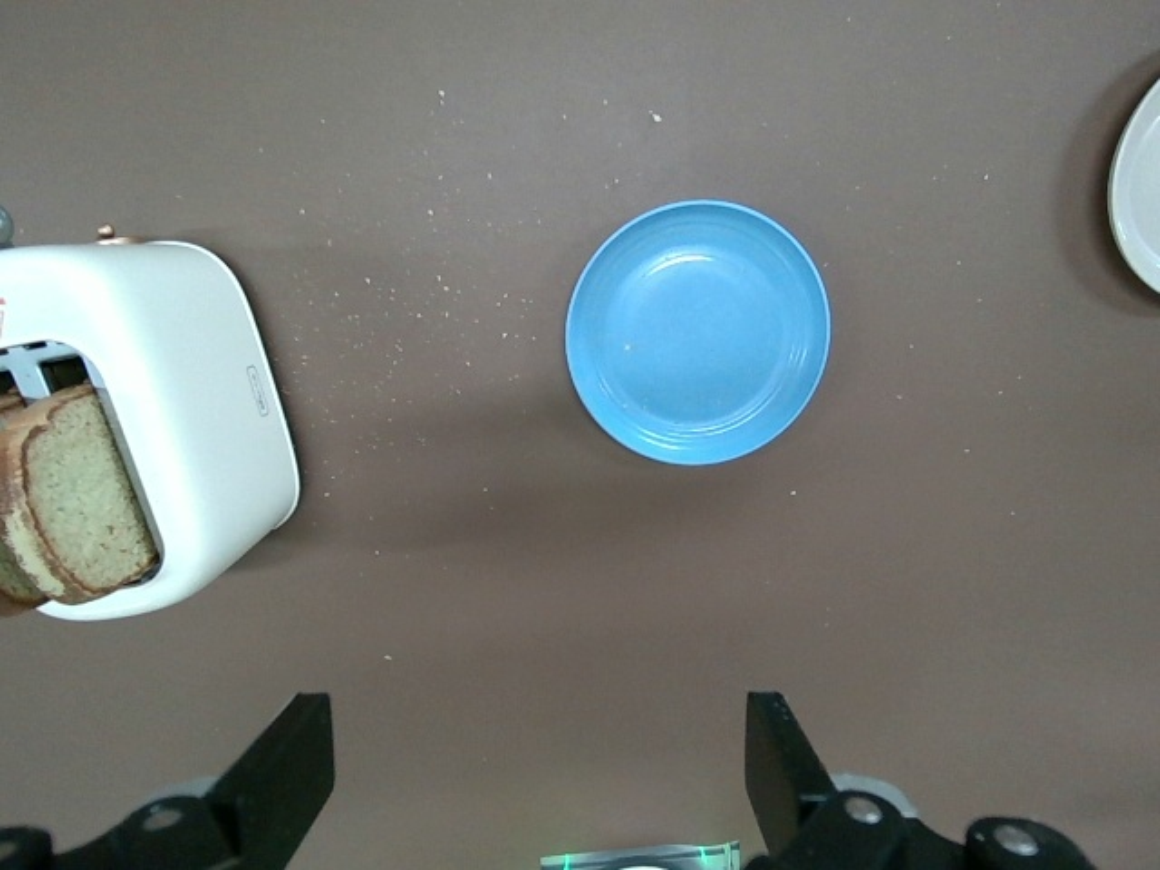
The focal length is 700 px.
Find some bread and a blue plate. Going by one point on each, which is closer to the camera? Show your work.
Bread: at (75, 533), depth ~ 36.1 cm
Blue plate: at (698, 312), depth ~ 53.7 cm
Depths: 36.1 < 53.7
Closer: bread
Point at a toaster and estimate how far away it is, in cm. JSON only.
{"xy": [142, 318], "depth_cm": 39.6}
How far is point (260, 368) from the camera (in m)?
0.519
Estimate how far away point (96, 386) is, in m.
0.390
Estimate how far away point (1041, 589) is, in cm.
61.4
